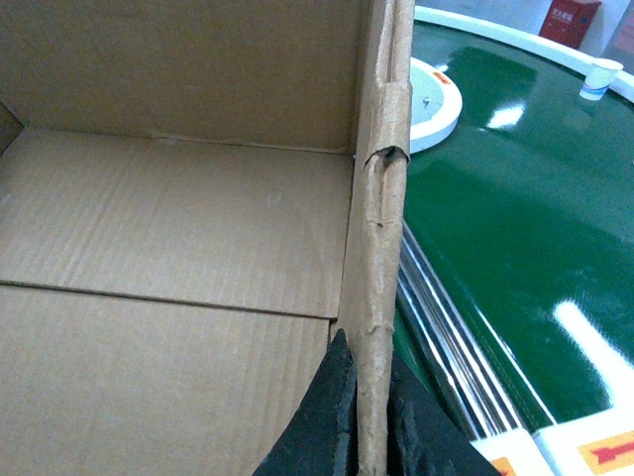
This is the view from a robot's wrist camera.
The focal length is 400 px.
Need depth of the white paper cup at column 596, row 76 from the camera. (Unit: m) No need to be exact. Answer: Approximately 1.01 metres.
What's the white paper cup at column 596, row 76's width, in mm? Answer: Approximately 60 millimetres.
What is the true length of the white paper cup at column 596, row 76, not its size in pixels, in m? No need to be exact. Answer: Approximately 0.11 metres.
